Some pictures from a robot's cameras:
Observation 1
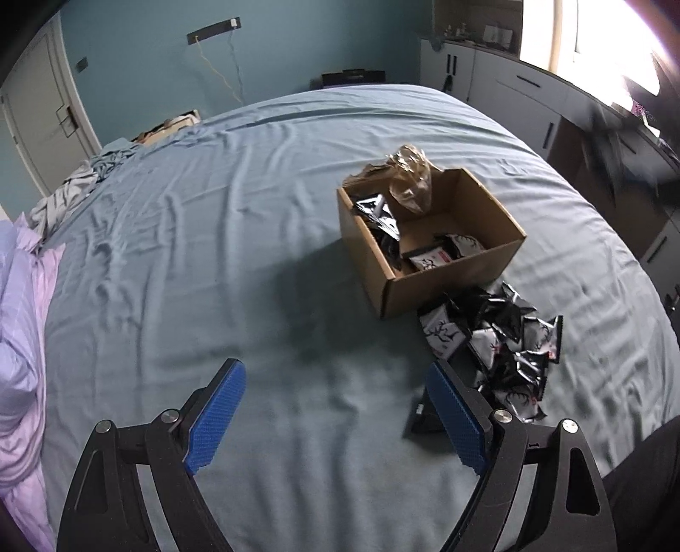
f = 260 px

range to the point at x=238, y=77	47.3 inches
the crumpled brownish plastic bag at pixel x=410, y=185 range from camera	11.2 inches
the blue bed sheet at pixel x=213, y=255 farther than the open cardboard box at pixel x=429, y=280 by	4.1 inches
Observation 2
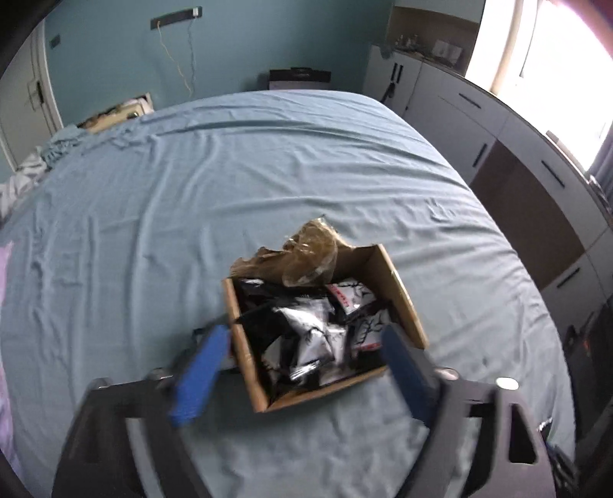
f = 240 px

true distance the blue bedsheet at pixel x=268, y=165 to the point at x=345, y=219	7.8 inches
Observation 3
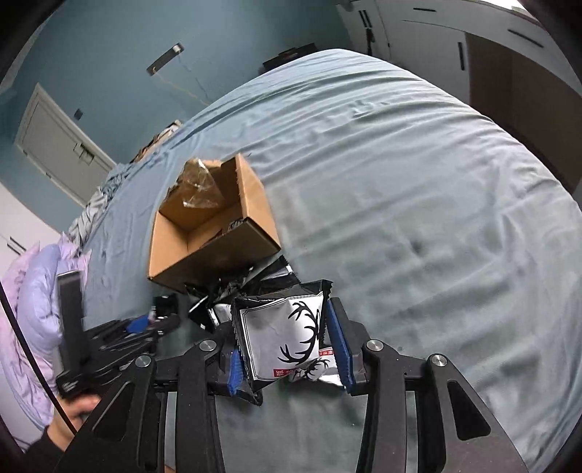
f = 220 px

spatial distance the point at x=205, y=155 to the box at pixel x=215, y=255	15.5 inches
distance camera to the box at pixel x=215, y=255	10.2 inches
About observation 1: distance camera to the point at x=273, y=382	9.5 inches
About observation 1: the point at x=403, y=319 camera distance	10.8 inches
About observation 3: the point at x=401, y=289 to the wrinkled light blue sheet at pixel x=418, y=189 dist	5.0 inches
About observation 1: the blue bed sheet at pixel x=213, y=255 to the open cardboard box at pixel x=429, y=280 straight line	11.1 inches
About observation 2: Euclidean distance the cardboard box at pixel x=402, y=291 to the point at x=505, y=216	55.7 inches
